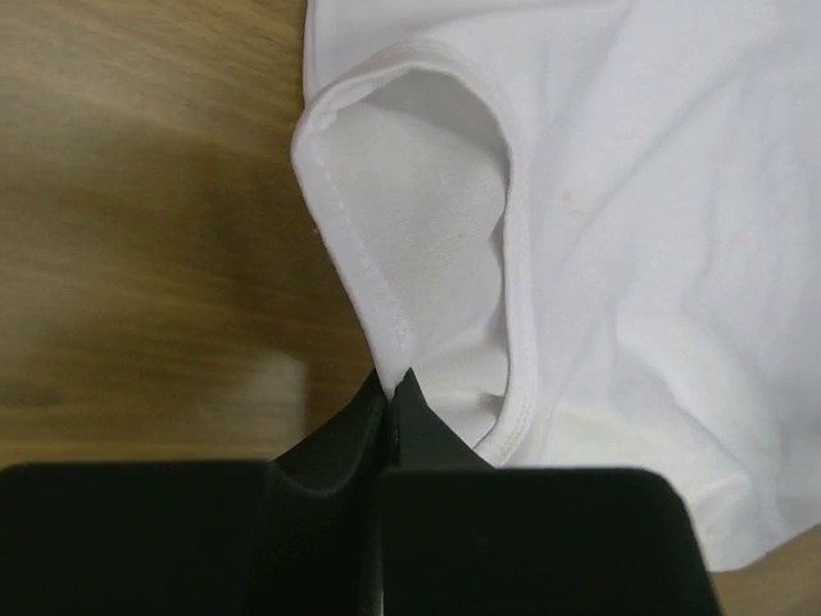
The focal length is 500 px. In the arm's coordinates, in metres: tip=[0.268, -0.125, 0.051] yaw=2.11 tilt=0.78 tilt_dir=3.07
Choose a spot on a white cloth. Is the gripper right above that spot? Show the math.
White cloth: pixel (562, 193)
Where the gripper would land: (342, 341)
Offset right in the image ≈ 0.095 m
Offset up in the image ≈ 0.052 m
Image right, in the arm's axes = (cos(yaw), sin(yaw)) = (cos(2.11), sin(2.11)) = (-0.513, 0.858)
Image up, in the arm's axes = (-sin(yaw), cos(yaw)) = (-0.858, -0.513)
Move = offset right × image right + offset up × image up = 0.095 × (-0.513, 0.858) + 0.052 × (-0.858, -0.513) = (-0.093, 0.055) m
Target = tip + move = (0.268, -0.125) + (-0.093, 0.055) = (0.175, -0.070) m
Distance to move = √((-0.093)² + 0.055²) = 0.108 m
Lined up (within 0.02 m)? 0.108 ≥ 0.02, so no
